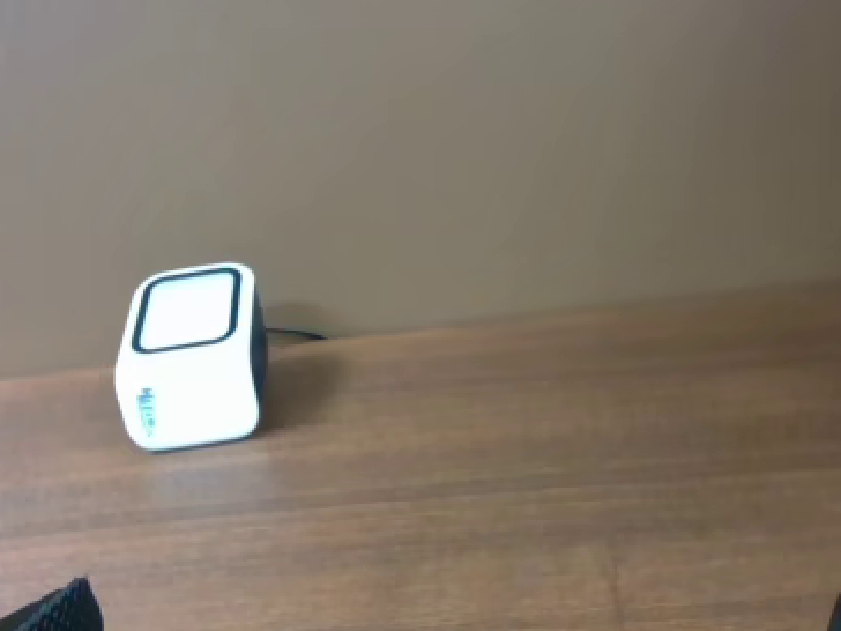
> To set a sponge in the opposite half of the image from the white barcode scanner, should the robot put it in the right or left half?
Right
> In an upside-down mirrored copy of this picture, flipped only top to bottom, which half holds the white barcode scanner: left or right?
Left
